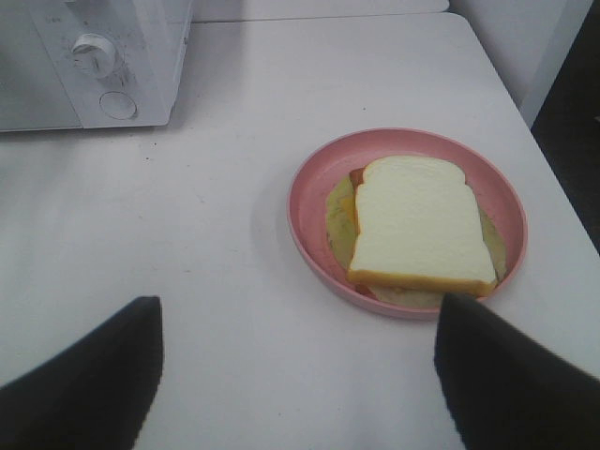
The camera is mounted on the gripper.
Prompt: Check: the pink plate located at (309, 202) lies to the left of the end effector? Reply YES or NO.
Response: NO

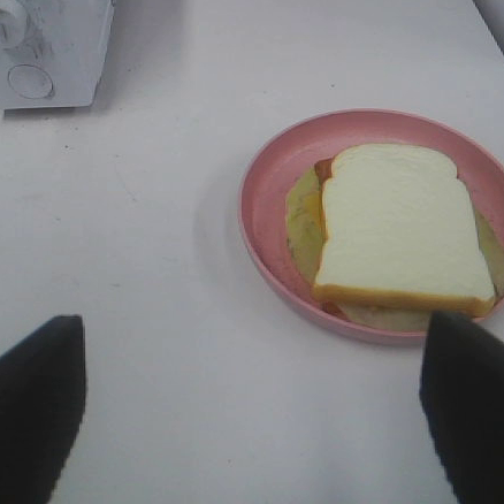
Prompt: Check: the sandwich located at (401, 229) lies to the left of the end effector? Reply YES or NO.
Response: NO

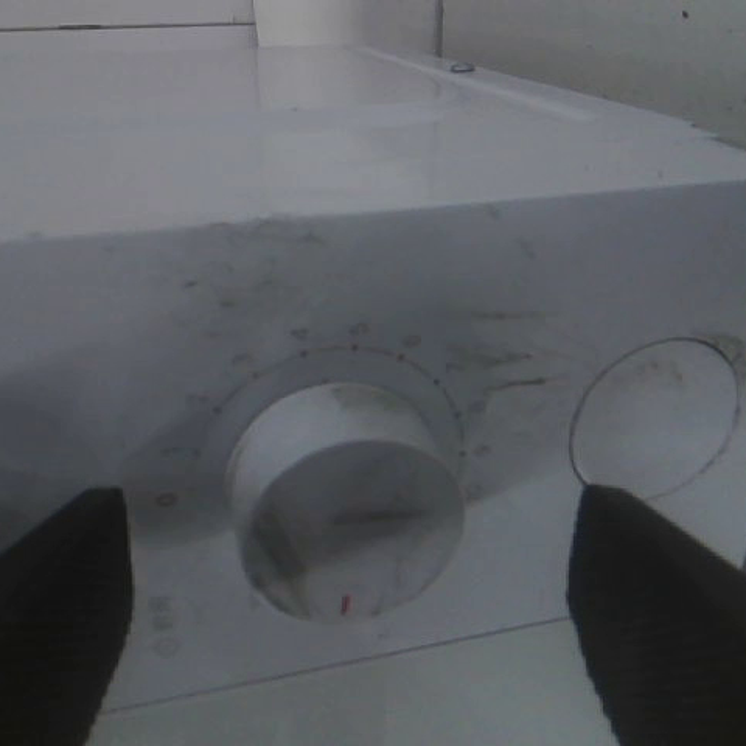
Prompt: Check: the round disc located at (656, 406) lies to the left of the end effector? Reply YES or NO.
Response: NO

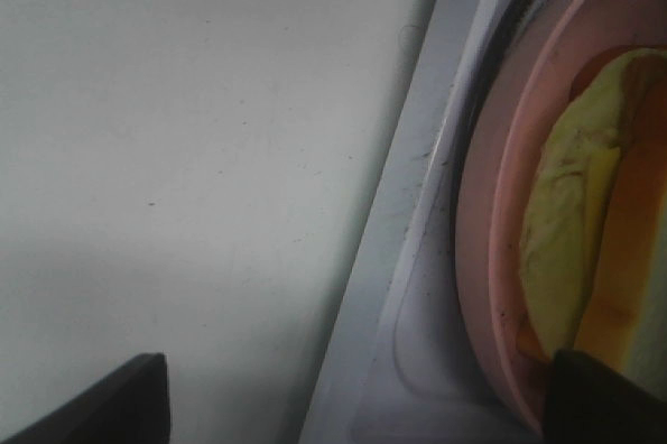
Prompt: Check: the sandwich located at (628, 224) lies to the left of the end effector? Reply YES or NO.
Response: NO

